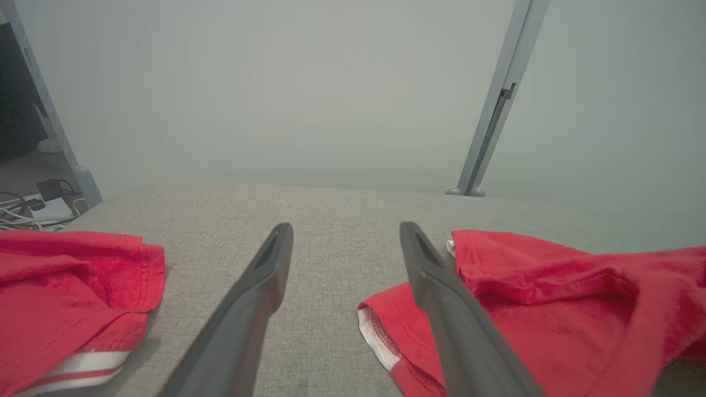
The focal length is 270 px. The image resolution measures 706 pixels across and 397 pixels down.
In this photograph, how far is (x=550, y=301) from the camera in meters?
0.21

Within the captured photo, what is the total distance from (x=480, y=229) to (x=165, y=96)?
2.207ft

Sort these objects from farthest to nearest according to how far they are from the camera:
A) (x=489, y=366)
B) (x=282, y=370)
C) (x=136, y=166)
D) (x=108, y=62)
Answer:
(x=136, y=166) → (x=108, y=62) → (x=282, y=370) → (x=489, y=366)

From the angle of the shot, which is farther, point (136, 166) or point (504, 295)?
point (136, 166)

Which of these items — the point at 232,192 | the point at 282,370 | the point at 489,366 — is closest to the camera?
the point at 489,366

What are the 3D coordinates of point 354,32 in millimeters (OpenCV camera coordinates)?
(3, -355, 528)

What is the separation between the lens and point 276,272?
3.23 inches

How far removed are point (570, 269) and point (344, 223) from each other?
8.42 inches

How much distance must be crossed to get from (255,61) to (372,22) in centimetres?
24.7

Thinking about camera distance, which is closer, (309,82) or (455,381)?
(455,381)

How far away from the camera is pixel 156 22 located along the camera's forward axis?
0.50 meters

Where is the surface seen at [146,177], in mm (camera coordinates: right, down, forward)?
(-529, -89, 679)

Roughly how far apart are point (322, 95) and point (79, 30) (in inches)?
19.60

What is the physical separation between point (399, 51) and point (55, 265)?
600 millimetres

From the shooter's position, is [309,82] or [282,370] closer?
[282,370]

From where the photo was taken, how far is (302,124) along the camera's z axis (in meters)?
0.62

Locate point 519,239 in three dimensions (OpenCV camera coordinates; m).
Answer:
(0.161, 0.027, 0.260)

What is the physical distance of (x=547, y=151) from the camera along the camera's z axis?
678 mm

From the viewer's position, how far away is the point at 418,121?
62.6 centimetres

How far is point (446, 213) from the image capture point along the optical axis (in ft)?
1.17

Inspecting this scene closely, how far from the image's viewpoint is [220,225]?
0.973 ft

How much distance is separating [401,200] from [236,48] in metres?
0.46

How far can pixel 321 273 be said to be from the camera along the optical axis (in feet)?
0.79
